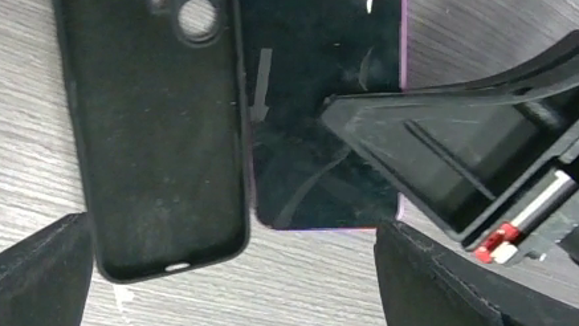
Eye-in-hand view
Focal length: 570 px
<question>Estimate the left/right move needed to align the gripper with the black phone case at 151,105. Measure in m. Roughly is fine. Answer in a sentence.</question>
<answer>Centering the tool tip on the black phone case at 151,105 calls for a sideways translation of 0.04 meters left.</answer>
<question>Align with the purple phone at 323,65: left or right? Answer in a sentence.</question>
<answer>Relative to the gripper, the purple phone at 323,65 is on the right.</answer>
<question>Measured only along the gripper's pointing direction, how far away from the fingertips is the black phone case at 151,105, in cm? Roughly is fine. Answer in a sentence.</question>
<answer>The approach-axis offset between the TCP and the black phone case at 151,105 is 10 centimeters.</answer>
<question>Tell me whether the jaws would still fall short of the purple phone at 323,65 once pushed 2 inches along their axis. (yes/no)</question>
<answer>yes</answer>
